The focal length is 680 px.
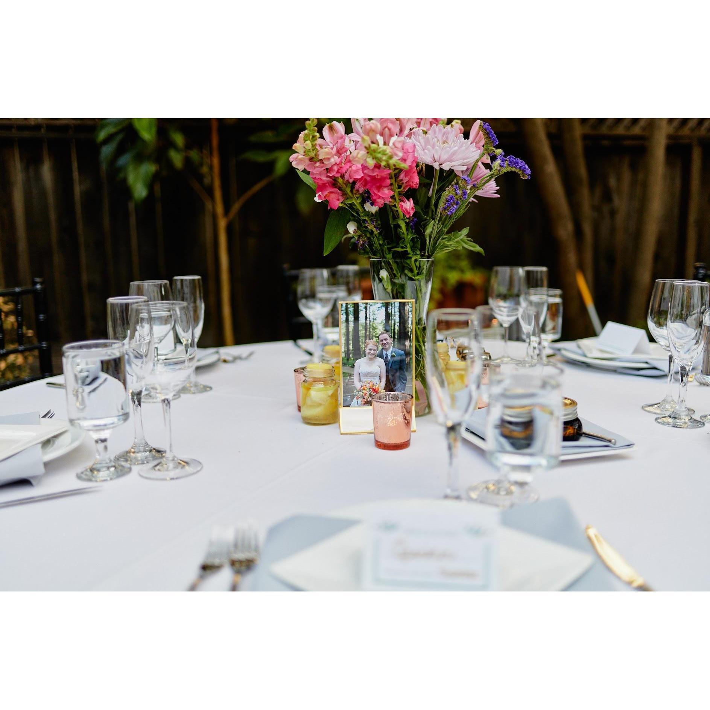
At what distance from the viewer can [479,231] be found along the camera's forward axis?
14.6 ft

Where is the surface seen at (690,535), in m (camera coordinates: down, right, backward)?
(0.22, 0.41, -0.84)

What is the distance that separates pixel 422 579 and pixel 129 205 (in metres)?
3.82

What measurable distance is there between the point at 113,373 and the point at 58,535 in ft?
0.79

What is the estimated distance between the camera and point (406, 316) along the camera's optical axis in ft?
4.17

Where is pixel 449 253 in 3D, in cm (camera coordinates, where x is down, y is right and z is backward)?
(-66, 62, -439)

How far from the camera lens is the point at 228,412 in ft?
4.60

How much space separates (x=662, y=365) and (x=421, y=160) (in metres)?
0.83

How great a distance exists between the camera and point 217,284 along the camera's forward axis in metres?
4.29

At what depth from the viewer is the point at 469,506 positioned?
2.33ft

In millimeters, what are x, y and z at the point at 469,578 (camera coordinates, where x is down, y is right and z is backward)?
(224, 114, -679)

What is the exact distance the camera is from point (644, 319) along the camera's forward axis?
415cm

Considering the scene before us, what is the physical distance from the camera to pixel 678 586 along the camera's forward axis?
2.41 ft

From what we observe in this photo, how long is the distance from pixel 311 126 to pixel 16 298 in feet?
3.98

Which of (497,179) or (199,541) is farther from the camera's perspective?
(497,179)

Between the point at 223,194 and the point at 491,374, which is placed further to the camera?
the point at 223,194

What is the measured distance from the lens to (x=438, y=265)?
4.09 meters

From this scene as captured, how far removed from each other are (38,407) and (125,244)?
2.88 meters

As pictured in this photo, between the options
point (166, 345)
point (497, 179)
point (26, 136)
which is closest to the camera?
point (166, 345)

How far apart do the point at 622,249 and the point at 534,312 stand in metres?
3.53

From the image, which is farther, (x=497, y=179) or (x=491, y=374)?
(x=497, y=179)

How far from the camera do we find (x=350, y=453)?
1.14 meters

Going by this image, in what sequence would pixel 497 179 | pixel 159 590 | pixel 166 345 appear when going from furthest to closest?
pixel 497 179 → pixel 166 345 → pixel 159 590
